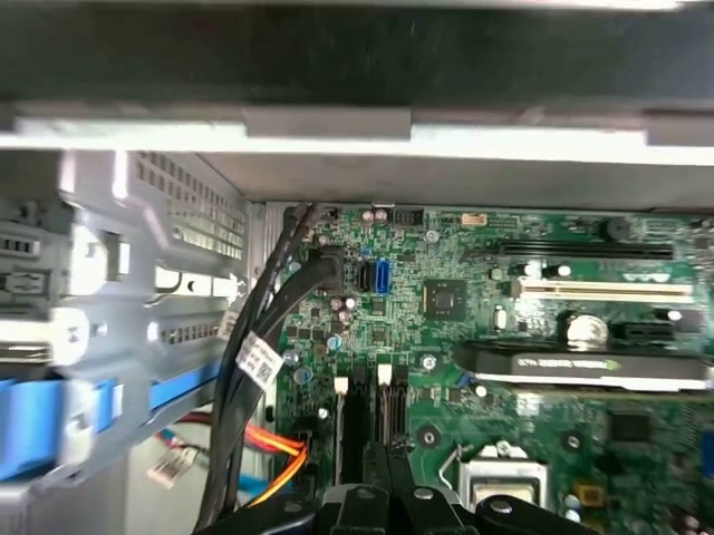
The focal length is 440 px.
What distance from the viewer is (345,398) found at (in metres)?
0.221

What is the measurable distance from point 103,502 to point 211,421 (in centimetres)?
13.1

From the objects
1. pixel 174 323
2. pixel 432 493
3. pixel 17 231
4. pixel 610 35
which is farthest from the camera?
pixel 17 231

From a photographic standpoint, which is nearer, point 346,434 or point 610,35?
point 610,35

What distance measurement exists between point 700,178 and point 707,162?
123 millimetres

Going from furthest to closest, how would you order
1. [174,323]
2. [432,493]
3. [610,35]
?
[174,323]
[432,493]
[610,35]

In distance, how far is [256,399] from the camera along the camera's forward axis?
0.161 m

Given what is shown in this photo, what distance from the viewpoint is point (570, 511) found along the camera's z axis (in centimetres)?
21.9

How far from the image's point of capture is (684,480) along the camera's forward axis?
226 mm

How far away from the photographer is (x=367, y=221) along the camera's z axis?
0.230 m

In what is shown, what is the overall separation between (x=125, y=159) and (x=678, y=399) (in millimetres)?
253

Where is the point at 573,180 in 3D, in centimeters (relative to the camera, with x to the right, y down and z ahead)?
(9.4, -4.0, 18.9)

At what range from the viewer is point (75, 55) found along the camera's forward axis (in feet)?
0.250

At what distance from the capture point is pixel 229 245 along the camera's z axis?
209 mm

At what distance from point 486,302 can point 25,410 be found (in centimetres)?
19.8

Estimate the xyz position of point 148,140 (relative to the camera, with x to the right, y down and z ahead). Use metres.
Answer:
(-0.040, -0.026, 0.085)

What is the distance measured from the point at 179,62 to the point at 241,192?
0.152 meters

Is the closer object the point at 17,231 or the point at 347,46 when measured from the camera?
the point at 347,46

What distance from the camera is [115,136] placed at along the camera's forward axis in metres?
0.085

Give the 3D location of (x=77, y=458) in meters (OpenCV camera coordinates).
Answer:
(-0.058, 0.039, 0.091)

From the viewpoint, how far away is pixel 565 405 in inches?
9.01

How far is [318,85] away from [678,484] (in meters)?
0.268

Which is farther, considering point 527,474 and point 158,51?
point 527,474
